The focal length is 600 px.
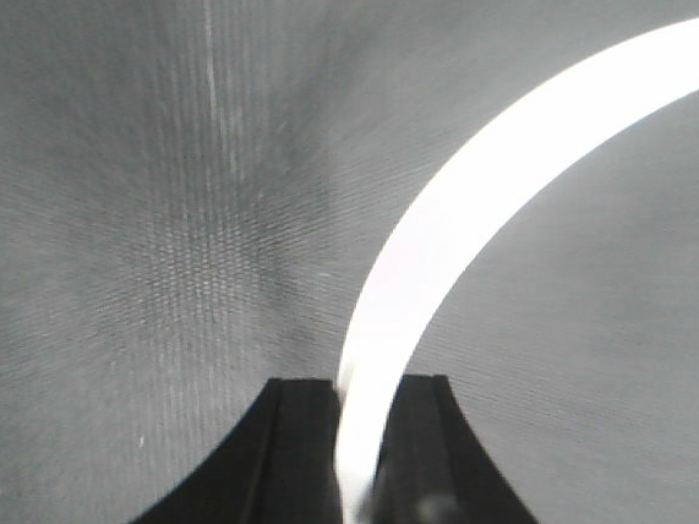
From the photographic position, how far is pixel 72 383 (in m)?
0.185

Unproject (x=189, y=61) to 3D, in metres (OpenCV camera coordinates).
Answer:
(-0.045, -0.056, 0.168)

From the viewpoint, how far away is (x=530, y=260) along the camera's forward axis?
19.2cm

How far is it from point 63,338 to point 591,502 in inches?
7.10

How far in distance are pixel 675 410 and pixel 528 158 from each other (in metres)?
0.156

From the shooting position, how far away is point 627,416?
0.668 ft

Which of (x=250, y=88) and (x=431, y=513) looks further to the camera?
(x=250, y=88)

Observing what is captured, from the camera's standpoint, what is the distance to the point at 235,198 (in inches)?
7.01

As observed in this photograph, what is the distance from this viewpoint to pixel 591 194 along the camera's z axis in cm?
19.1

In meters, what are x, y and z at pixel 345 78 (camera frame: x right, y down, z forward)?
(-0.001, -0.052, 0.172)

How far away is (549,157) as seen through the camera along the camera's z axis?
0.089 meters

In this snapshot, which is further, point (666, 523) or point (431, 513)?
point (666, 523)

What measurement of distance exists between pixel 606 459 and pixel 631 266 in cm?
6.6

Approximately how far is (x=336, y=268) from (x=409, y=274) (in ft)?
0.303

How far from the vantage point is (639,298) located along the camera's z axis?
19.7 cm

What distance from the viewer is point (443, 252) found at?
9.2 centimetres

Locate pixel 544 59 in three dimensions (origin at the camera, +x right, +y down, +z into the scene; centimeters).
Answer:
(5.6, -5.8, 17.4)

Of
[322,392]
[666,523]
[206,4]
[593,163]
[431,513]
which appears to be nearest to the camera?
[431,513]

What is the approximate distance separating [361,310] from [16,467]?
0.151 metres

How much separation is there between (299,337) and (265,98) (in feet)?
0.239

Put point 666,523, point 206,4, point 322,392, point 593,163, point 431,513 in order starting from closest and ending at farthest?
point 431,513
point 322,392
point 206,4
point 593,163
point 666,523

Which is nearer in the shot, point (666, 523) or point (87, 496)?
point (87, 496)

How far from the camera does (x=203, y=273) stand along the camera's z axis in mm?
182
